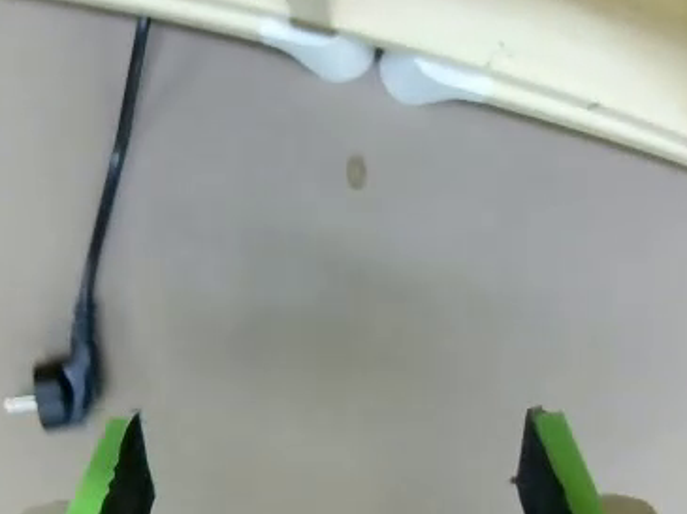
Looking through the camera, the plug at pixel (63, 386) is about 332 mm away.
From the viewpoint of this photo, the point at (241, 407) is 352 mm away.
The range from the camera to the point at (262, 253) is 348 mm.
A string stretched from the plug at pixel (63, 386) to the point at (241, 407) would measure 95 mm.
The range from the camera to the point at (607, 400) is 348 mm.
